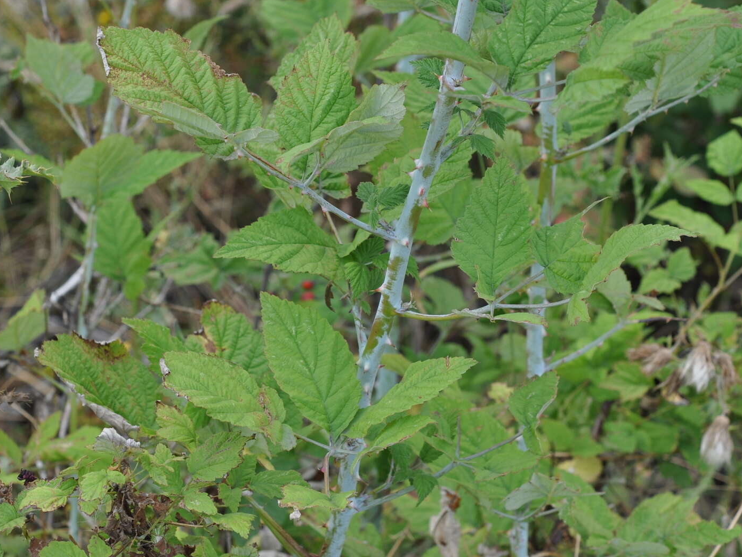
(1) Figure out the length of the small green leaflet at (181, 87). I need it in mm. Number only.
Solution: 73
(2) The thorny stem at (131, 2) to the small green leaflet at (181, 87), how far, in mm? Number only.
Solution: 229
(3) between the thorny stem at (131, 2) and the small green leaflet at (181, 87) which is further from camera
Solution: thorny stem
